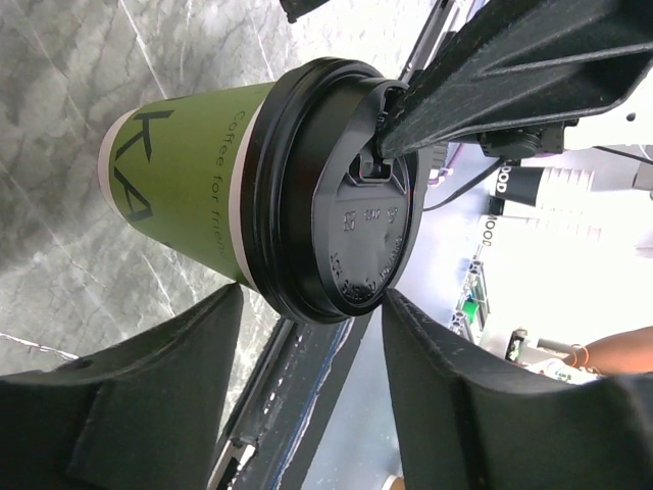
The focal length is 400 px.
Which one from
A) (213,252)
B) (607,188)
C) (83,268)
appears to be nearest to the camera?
(213,252)

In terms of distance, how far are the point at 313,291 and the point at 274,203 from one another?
2.8 cm

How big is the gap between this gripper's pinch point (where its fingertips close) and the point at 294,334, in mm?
198

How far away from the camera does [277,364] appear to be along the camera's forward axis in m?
0.331

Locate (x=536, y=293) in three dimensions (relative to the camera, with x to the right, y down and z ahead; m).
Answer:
(0.512, 0.111, 0.964)

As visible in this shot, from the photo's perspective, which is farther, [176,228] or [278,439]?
[278,439]

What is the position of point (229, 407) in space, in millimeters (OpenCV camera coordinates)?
(-69, 115, 285)

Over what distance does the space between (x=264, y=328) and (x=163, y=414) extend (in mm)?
223

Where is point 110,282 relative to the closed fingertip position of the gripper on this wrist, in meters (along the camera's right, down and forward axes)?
(-0.097, -0.001, 0.042)

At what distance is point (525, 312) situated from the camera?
101.6cm

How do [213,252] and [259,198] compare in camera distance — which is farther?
[213,252]

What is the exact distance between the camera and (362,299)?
13.6cm

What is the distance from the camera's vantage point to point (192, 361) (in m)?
0.095

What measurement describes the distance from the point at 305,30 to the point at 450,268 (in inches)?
20.73

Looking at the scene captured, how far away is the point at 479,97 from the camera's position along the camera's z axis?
0.393ft

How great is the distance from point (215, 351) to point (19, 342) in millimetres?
108

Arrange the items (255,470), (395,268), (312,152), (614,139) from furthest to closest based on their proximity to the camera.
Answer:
(614,139) > (255,470) > (395,268) > (312,152)

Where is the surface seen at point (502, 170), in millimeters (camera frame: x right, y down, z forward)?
(366, -158, 822)

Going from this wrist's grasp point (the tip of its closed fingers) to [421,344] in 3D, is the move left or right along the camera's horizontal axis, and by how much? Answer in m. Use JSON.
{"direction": "right", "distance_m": 0.028}

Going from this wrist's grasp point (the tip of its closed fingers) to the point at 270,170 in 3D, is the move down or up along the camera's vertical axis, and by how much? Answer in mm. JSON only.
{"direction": "up", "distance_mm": 38}

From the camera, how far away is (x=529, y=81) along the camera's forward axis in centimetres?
12.3

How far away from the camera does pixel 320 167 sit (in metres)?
0.102

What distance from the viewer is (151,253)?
0.676 ft

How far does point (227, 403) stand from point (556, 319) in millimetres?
979

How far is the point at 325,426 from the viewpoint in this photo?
410 mm

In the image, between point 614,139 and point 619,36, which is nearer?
point 619,36
